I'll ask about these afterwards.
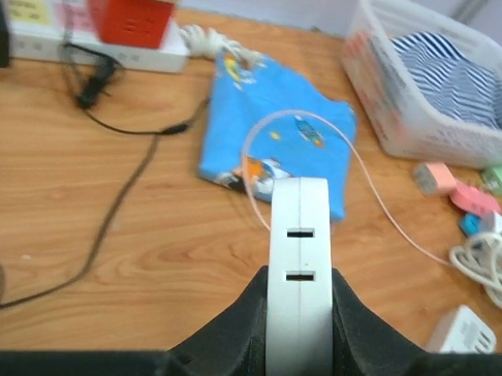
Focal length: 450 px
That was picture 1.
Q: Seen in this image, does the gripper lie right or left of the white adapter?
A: left
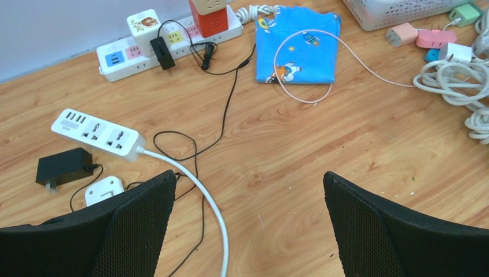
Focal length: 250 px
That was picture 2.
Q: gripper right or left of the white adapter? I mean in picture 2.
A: right
